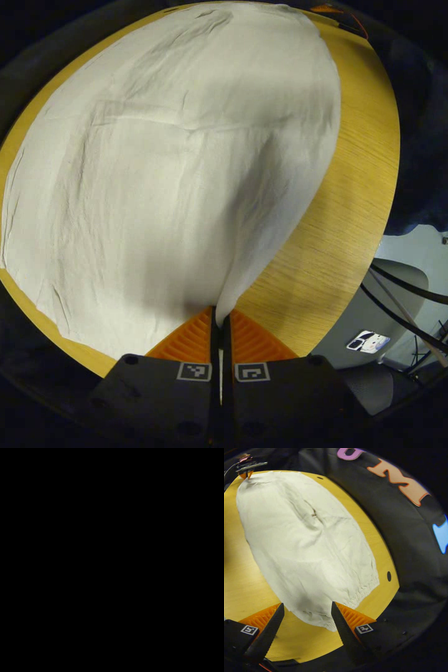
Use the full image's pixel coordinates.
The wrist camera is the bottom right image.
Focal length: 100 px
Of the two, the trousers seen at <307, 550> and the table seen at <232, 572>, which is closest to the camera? The table.
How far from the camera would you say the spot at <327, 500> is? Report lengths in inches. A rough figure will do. 14 inches.
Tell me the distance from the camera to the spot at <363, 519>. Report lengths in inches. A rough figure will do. 20 inches.
